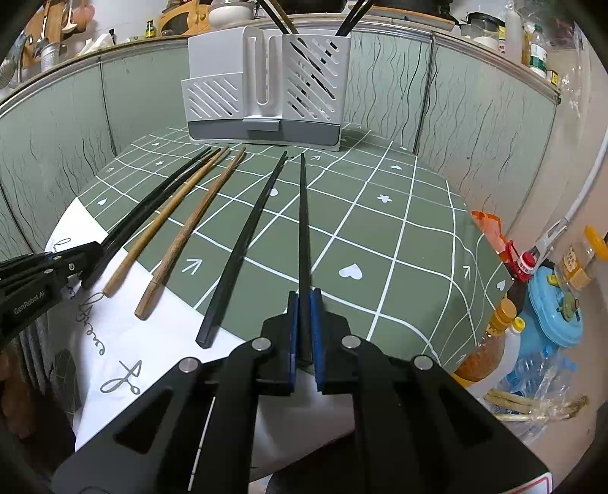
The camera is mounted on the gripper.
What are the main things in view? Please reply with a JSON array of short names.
["black gripper", "black chopsticks", "brown chopsticks", "slotted utensil holder", "green and white table covering", "bottles", "blue plastic container"]
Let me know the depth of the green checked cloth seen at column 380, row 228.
0.183 m
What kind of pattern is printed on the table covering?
It has white grid lines on green, with small hearts and arrows here and there.
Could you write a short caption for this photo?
A gripper reaches over a kitchen table where chopsticks lie in front of a slotted utensil holder.
